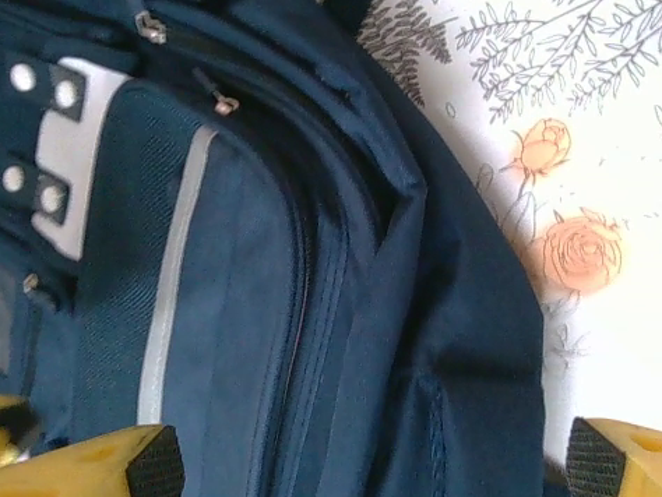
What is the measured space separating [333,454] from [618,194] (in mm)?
124

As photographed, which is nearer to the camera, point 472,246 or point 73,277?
point 472,246

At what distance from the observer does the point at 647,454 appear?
72 millimetres

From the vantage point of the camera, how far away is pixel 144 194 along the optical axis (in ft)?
0.816

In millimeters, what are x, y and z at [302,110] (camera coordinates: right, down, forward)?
(-10, -50, 199)

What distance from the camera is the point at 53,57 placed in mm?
291

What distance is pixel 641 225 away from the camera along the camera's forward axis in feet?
0.558

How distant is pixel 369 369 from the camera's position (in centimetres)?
16.4

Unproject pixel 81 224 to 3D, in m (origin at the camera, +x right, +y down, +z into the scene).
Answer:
(-0.132, -0.013, 0.297)

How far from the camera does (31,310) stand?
344 mm

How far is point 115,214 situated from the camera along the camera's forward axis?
26.6 cm

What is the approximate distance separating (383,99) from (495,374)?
0.099m

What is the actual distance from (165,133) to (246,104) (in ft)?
0.134

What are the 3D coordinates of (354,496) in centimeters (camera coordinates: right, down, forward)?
(0.7, 7.4, 16.3)

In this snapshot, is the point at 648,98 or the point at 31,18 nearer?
the point at 648,98

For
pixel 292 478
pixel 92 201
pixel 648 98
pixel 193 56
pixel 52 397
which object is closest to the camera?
pixel 648 98

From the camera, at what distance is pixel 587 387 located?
188 millimetres

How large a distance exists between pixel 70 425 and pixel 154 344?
12.2 centimetres

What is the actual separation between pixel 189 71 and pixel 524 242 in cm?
15.9

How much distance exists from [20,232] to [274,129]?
0.685 ft

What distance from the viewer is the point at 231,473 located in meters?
0.215

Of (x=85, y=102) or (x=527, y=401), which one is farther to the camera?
(x=85, y=102)

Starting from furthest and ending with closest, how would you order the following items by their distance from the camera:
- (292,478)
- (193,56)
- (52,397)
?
(52,397), (193,56), (292,478)
